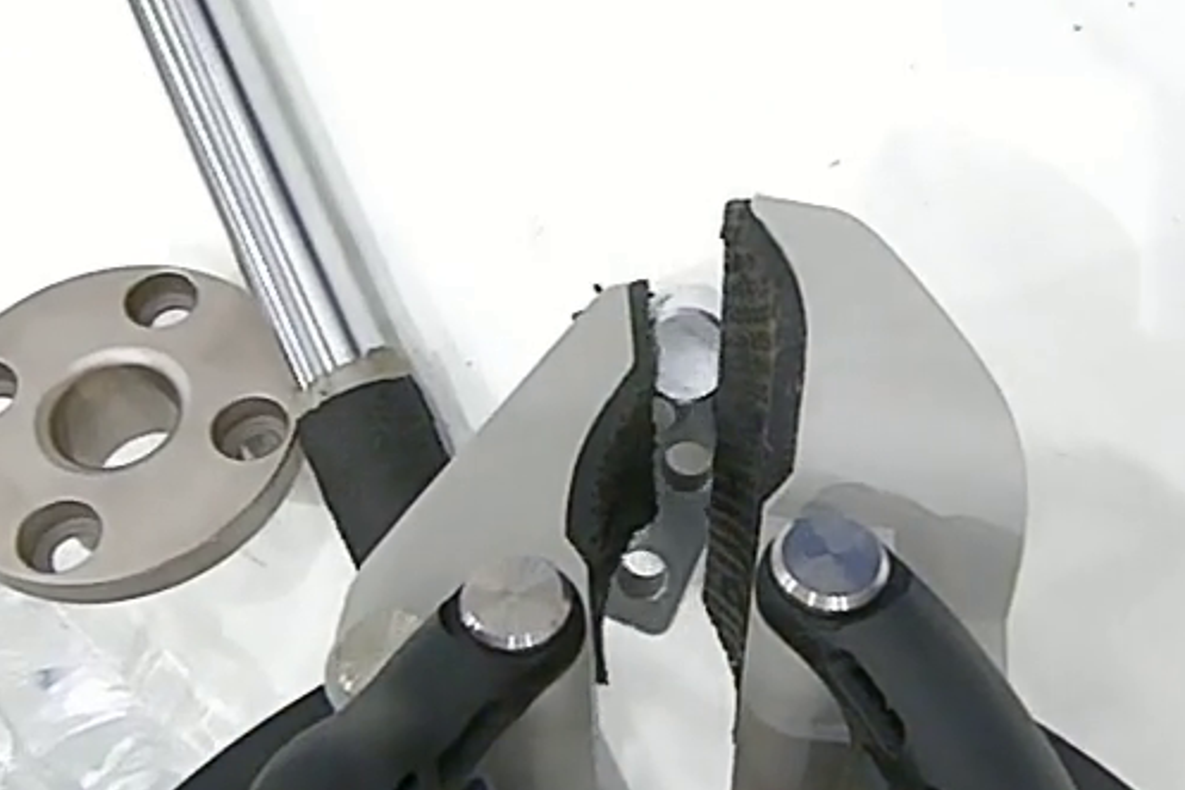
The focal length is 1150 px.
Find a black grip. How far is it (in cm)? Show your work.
Pixel: (370, 447)
Edges: (322, 489), (439, 436)
Size in the image = sqrt((439 - 322)^2 + (489 - 436)^2) = 128 px
Actual size ≈ 1.8 cm
Depth = focal length * actual size / size in the image = 1150 * 1.8 / 128 = 16.2 cm
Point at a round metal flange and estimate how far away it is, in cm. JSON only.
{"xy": [106, 440], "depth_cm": 17.8}
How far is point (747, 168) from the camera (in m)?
0.15
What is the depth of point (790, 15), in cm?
14.3
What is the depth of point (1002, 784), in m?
0.07
